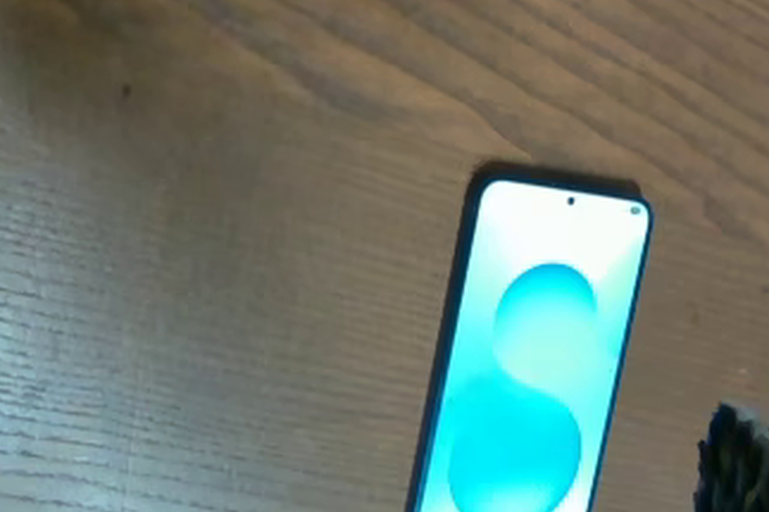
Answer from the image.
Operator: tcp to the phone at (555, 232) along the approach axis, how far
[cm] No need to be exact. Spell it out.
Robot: seventeen centimetres
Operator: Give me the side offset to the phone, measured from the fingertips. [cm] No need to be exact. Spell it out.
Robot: right by seven centimetres
